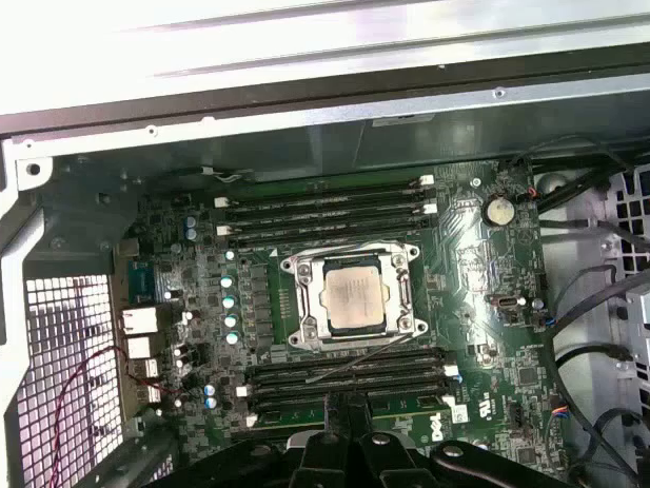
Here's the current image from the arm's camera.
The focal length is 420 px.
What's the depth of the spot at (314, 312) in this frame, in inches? ~12.0 inches.
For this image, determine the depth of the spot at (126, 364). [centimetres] ~28.3 centimetres.
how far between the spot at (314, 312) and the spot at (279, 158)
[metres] ~0.114 metres.
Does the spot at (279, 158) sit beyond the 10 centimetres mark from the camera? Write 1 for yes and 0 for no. 1
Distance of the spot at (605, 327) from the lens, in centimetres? ~31.9 centimetres.
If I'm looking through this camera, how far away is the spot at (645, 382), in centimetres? ~30.1 centimetres.
